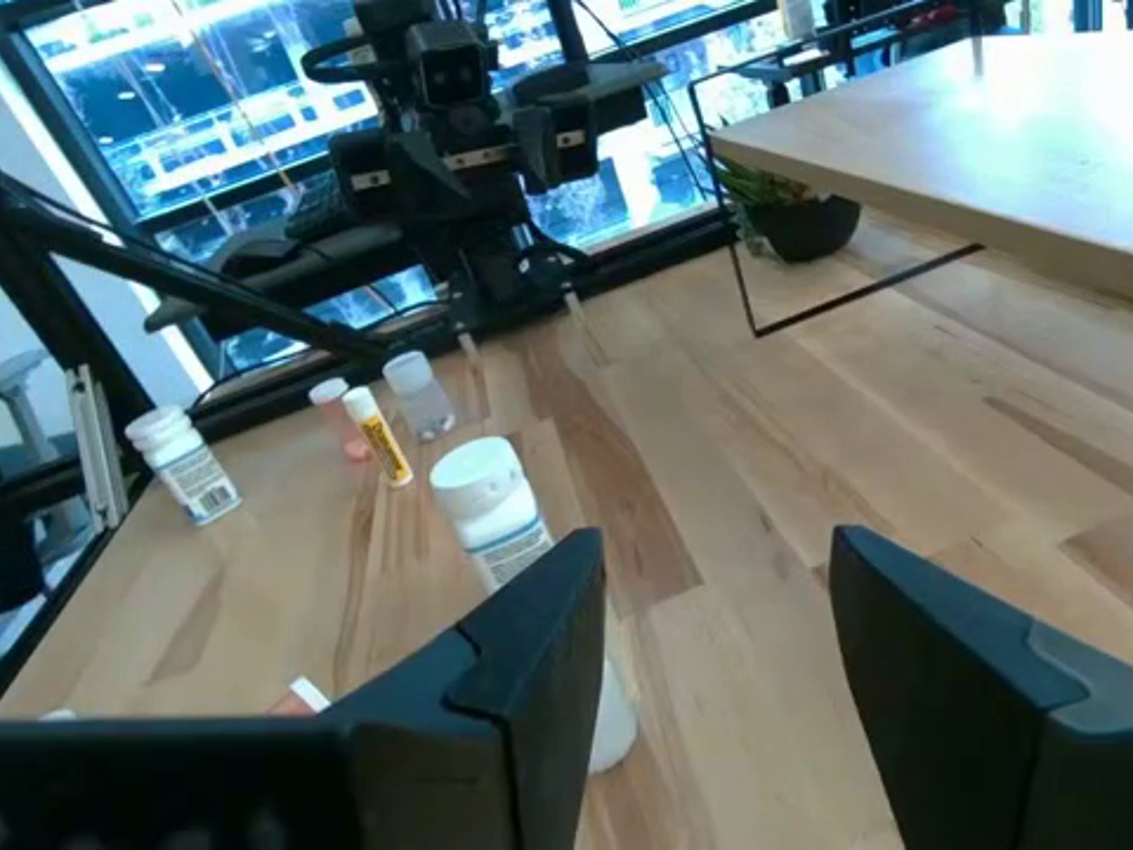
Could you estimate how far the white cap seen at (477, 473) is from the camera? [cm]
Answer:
It's about 33.6 cm away.
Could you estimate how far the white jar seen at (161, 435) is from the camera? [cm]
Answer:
It's about 54.2 cm away.
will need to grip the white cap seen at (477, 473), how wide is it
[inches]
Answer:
It's about 1.5 in across.
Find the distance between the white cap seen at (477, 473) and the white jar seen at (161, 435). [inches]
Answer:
Around 13.6 in.
